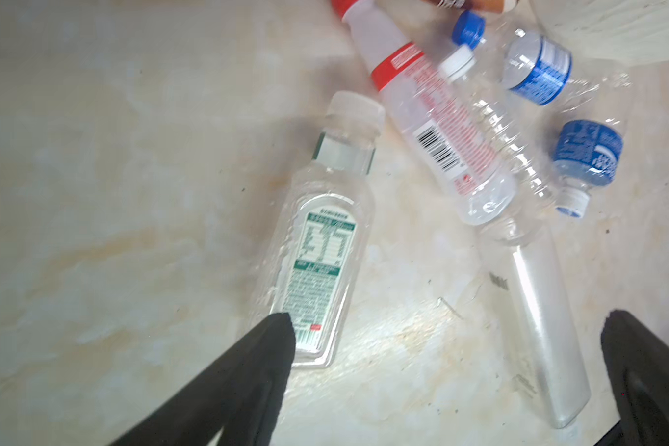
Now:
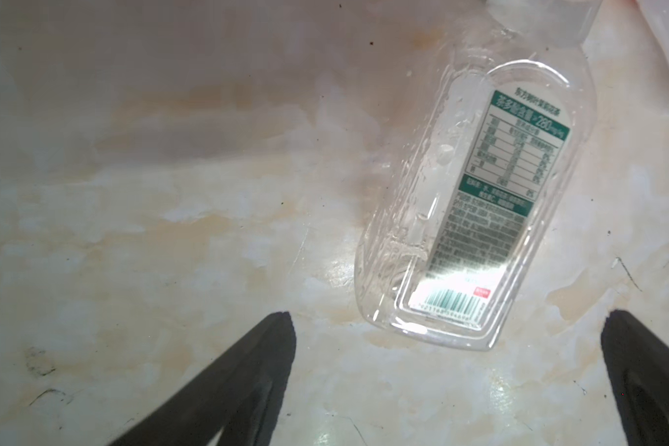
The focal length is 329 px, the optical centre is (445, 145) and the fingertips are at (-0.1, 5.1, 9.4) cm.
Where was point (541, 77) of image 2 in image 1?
[334, 201]
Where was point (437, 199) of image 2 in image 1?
[281, 278]
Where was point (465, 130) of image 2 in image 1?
[293, 236]
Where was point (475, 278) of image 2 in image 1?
[310, 319]
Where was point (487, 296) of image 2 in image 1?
[319, 328]
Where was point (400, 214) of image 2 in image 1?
[263, 295]
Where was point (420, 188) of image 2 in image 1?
[273, 275]
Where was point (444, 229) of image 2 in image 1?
[287, 293]
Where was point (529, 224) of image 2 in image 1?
[340, 281]
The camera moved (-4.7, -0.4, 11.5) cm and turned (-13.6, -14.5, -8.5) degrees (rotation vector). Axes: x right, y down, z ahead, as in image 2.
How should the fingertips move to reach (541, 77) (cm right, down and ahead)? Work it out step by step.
Match in image 1: (334, 201)
Lens distortion: small
Without the rotation = (334, 201) rotated by (13.6, 14.5, 8.5) degrees = (421, 111)
Shift in x = 421 - 541 = -120 px
Pixels from centre = 421 - 445 = -24 px
Depth = (focal length * move right - pixels from centre * move ahead) / shift = (329 * (-4.7) - (-24) * 11.5) / (-120) = (-1546.3 - (-276)) / (-120) = -1270.3 / (-120) = 10.6 cm
Right of the camera: about 3.1 cm
Down from the camera: about -2.0 cm
From the fingertips = (right, down, depth) - fingertips = (3.1, -2.0, 10.6) - (-0.1, 5.1, 9.4) = (3.2, -7.1, 1.2) cm
Would the fingertips close on that exact spot? no
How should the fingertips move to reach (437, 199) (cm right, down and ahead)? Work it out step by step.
Match in image 1: (281, 278)
Lens distortion: small
Without the rotation = (281, 278) rotated by (13.6, 14.5, 8.5) degrees = (371, 170)
Shift in x = 371 - 437 = -66 px
Pixels from centre = 371 - 445 = -74 px
Depth = (focal length * move right - pixels from centre * move ahead) / shift = (329 * (-4.7) - (-74) * 11.5) / (-66) = (-1546.3 - (-851)) / (-66) = -695.3 / (-66) = 10.5 cm
Right of the camera = (x - centre x) * depth / focal length = (437 - 445) * 10.5 / 329 = -0.3 cm
Down from the camera = (y - centre y) * depth / focal length = (199 - 145) * 10.5 / 329 = 1.7 cm
From the fingertips = (right, down, depth) - fingertips = (-0.3, 1.7, 10.5) - (-0.1, 5.1, 9.4) = (-0.2, -3.4, 1.1) cm
Would the fingertips close on that exact spot? no
